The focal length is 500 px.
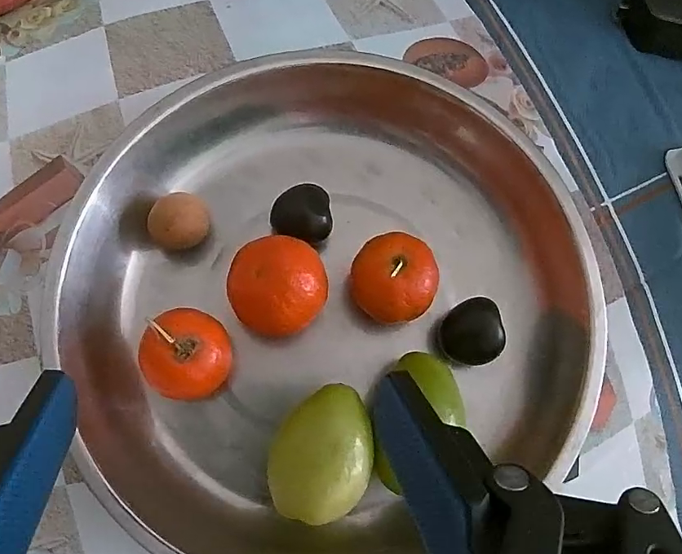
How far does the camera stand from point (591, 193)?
256mm

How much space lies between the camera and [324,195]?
218 millimetres

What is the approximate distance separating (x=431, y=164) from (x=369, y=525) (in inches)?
6.63

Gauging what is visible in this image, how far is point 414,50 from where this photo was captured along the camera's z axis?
0.268 metres

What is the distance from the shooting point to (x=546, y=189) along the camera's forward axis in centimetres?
21.6

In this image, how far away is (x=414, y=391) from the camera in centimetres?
10.7

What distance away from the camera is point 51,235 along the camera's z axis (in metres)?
0.214

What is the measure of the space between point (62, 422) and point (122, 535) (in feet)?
0.422

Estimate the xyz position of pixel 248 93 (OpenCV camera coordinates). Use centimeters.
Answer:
(-4.1, -8.5, 21.8)

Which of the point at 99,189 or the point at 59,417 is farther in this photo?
the point at 99,189

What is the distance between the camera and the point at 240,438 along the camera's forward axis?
202mm

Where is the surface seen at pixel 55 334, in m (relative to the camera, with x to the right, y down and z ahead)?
(-0.111, 0.024, 0.173)

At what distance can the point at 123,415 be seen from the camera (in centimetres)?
18.8

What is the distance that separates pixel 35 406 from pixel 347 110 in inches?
7.80

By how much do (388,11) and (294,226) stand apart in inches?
6.35

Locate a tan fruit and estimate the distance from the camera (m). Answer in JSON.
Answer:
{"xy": [176, 222], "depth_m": 0.203}

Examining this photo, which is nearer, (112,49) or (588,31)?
(112,49)

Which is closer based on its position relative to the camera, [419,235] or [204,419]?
[204,419]

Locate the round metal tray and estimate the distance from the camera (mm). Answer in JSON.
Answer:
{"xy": [536, 176], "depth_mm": 217}
